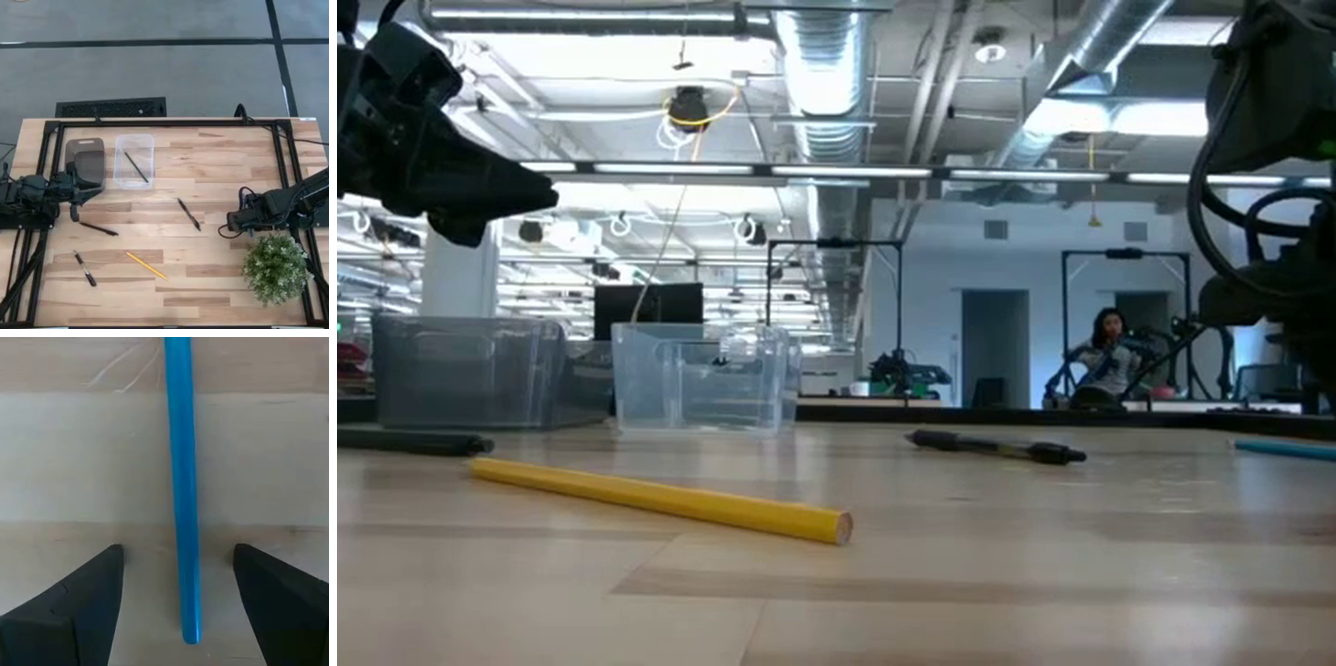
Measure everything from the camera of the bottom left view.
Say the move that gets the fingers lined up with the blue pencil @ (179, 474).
Left: 0.1 in, up: 1.3 in
